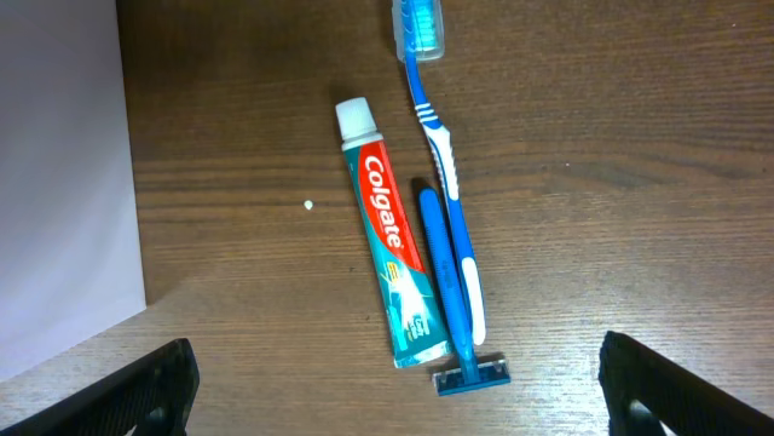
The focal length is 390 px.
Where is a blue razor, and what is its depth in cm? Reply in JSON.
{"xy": [474, 376], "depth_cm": 21.4}
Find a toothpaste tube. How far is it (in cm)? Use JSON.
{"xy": [417, 328], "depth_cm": 20.9}
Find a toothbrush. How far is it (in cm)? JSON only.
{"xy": [426, 46], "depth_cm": 19.2}
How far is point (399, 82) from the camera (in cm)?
20.8
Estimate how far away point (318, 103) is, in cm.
21.3
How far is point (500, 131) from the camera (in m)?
0.206
